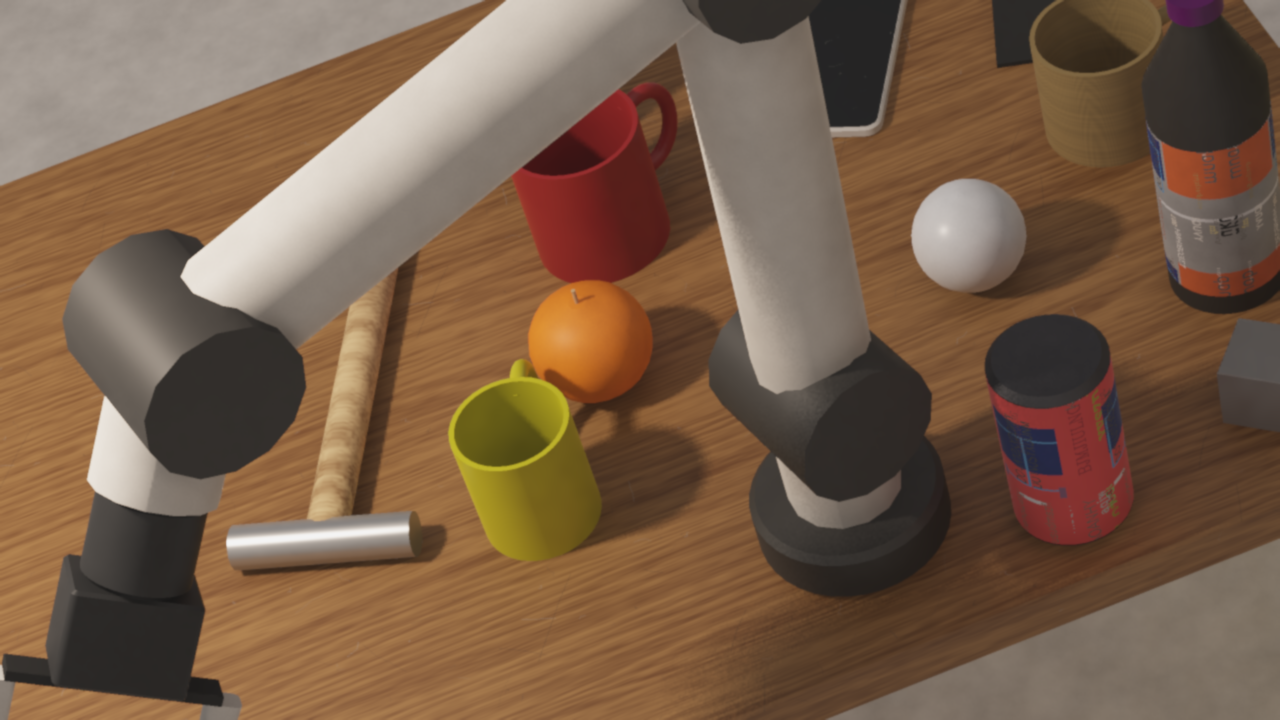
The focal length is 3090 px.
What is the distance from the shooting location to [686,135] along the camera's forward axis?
1977 millimetres

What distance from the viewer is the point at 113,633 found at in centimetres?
147.0

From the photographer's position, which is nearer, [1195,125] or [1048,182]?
[1195,125]

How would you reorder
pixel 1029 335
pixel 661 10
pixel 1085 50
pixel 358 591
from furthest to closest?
1. pixel 1085 50
2. pixel 358 591
3. pixel 1029 335
4. pixel 661 10

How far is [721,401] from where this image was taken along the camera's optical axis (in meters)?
1.671

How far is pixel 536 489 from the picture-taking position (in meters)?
1.719

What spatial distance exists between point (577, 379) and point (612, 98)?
0.640 feet

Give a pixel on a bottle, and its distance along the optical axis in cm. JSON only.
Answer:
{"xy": [1213, 161], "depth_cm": 168.4}

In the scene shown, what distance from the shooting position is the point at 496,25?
141.6 cm

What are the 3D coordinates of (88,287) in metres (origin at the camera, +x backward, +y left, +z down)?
(-1.452, 0.259, -0.034)

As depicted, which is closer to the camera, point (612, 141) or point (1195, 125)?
point (1195, 125)

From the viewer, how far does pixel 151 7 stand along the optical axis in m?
3.241

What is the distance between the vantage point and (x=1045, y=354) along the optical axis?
1.616m

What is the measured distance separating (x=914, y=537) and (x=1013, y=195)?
29.2 centimetres

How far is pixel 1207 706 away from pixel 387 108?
1143mm

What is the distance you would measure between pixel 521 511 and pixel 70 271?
1.462ft

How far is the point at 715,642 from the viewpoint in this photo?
1693 mm

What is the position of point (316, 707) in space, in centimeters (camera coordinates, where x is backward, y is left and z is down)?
(-172.5, 18.0, 19.4)

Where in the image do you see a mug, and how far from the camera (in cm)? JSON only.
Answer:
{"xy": [602, 200], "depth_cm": 185.3}
